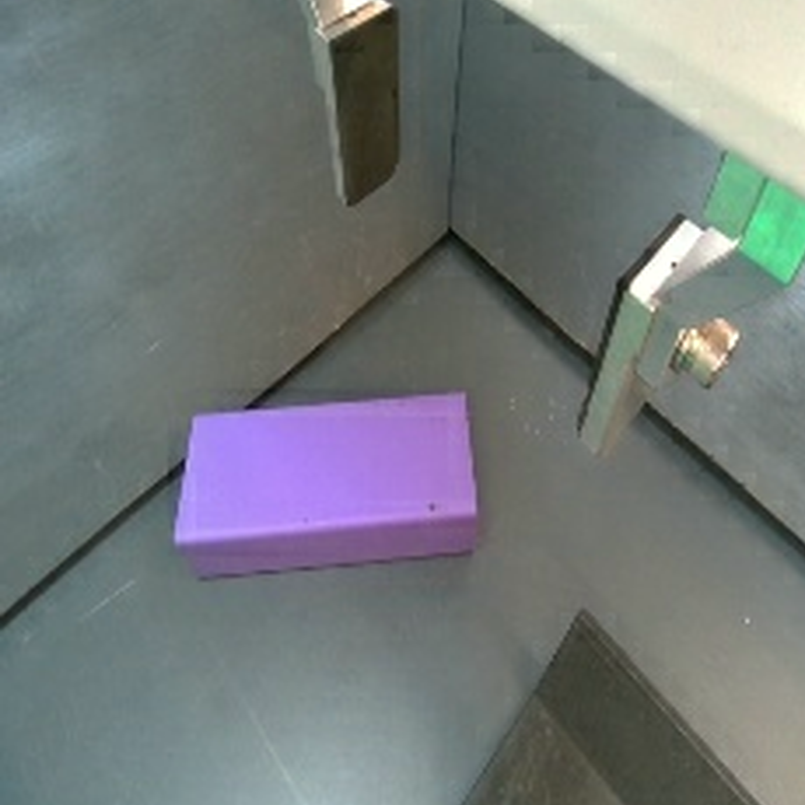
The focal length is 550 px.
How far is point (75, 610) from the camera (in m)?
0.285
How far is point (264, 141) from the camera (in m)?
0.336
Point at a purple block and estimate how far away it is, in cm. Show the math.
Position in the image: (369, 481)
Edges: (183, 498), (469, 472)
Size in pixels = sqrt((469 - 183)**2 + (498 - 472)**2) = 287 px
Physical size ~ 14.6 cm
Depth = focal length * physical size / size in pixels = 550 * 14.6 / 287 = 28.0 cm
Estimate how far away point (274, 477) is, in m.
0.283
